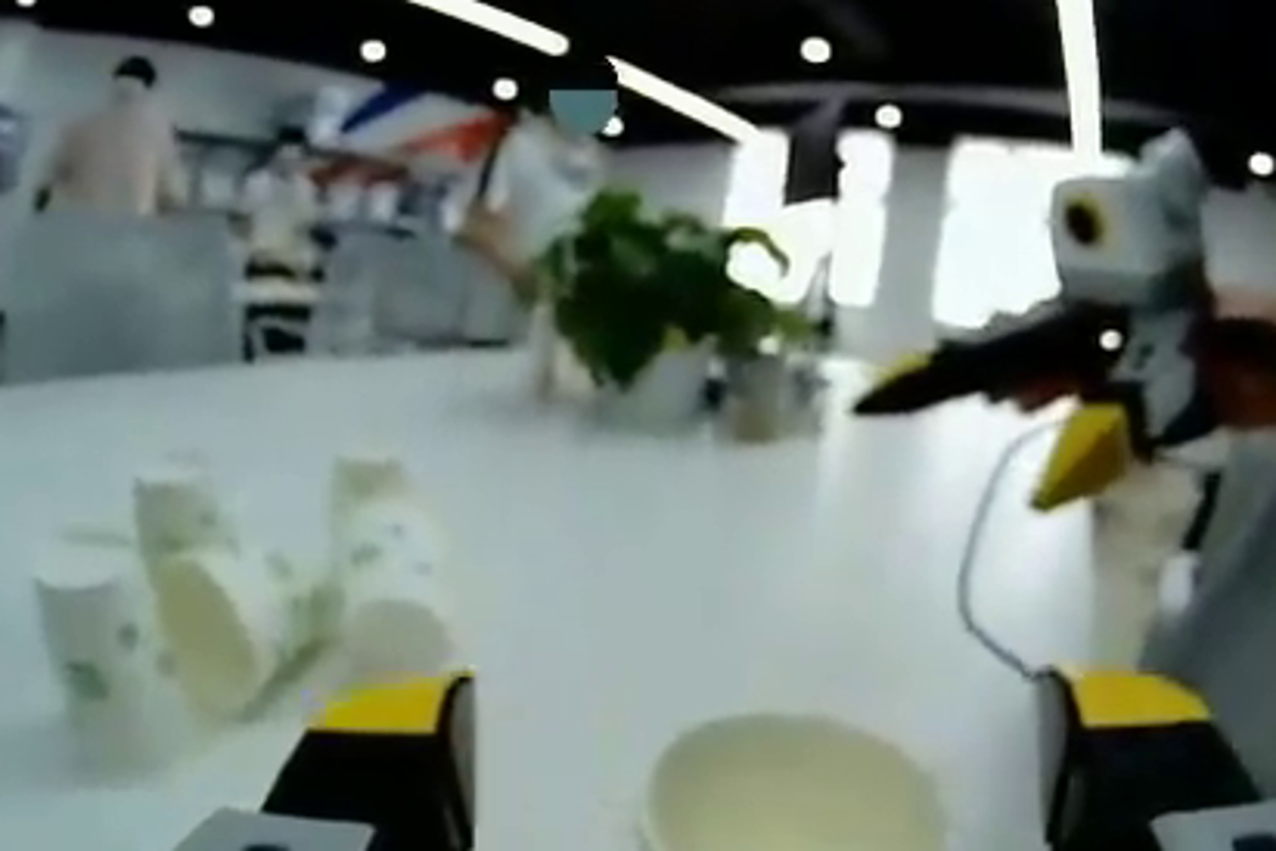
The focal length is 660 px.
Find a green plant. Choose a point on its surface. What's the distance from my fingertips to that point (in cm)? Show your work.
Where the fingertips would meet: at (726, 654), depth ≈ 12.4 cm
Green plant: at (634, 284), depth ≈ 77.0 cm
Ahead = object depth − fingertip depth = 77.0 − 12.4 = 64.6 cm
Right of the fingertips ≈ -12.1 cm
Down from the fingertips ≈ -18.5 cm
Distance = √(ahead² + right² + down²) = √(64.6² + (-12.1)² + (-18.5)²) = 68.3 cm
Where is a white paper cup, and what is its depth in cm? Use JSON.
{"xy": [181, 517], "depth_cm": 23.3}
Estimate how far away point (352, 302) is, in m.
2.10
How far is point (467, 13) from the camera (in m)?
3.38
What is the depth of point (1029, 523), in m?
0.63
